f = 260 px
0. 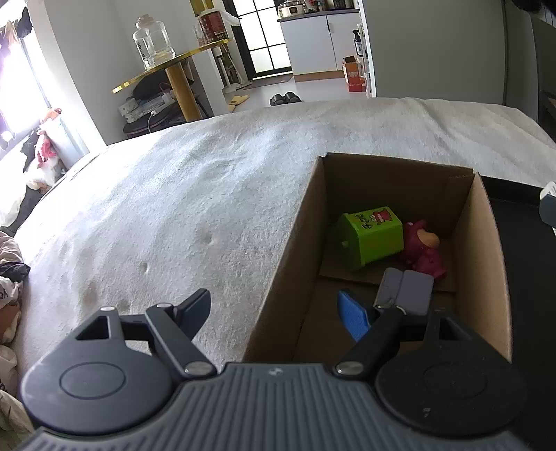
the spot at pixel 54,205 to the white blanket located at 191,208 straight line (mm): 690
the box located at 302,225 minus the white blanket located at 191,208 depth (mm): -207
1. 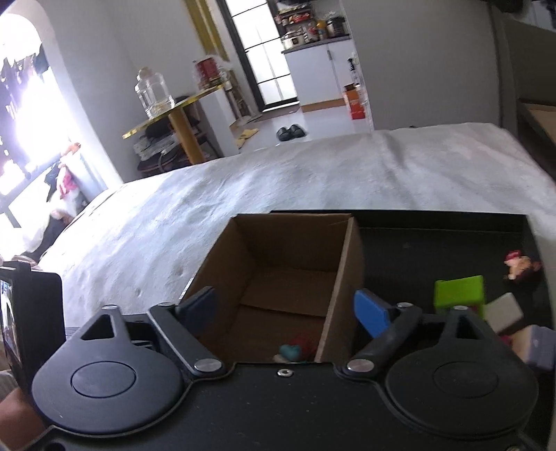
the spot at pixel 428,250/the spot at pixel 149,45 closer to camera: spot at pixel 428,250
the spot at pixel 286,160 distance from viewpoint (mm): 649
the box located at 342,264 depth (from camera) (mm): 206
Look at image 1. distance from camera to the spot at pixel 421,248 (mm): 293
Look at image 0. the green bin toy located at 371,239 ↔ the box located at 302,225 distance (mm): 62
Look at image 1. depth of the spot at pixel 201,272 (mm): 253
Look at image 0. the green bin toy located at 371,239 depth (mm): 195
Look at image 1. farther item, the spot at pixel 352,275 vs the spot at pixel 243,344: spot at pixel 243,344
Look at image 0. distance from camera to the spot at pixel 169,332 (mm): 76
